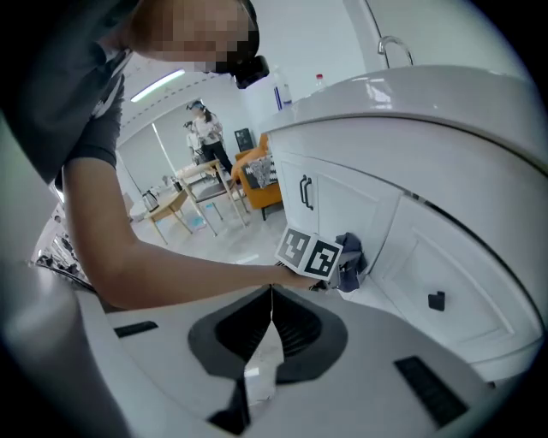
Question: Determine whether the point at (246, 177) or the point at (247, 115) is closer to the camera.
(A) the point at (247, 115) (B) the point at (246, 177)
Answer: B

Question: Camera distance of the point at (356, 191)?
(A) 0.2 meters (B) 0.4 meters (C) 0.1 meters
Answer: A

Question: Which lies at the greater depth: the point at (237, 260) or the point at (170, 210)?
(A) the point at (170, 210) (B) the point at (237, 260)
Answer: A

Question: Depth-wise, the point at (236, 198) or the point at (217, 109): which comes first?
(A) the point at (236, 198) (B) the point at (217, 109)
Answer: A

